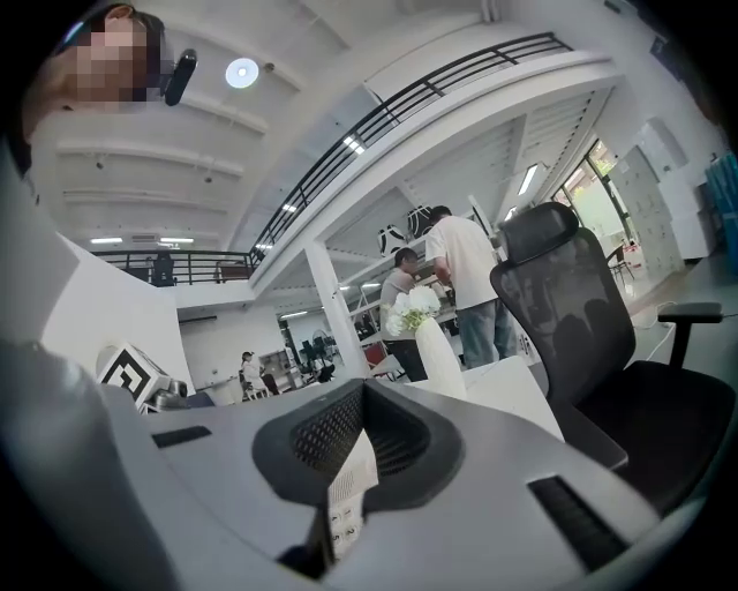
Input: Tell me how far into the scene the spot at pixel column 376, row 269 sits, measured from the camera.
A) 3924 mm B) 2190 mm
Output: B
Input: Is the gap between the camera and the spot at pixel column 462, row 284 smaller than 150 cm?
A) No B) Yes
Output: B
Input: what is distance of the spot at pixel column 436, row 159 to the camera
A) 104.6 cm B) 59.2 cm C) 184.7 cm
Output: C
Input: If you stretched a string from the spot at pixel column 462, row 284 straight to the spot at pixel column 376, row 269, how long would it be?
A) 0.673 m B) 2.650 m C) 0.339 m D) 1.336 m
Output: D
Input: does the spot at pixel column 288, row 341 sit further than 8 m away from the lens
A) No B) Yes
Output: A
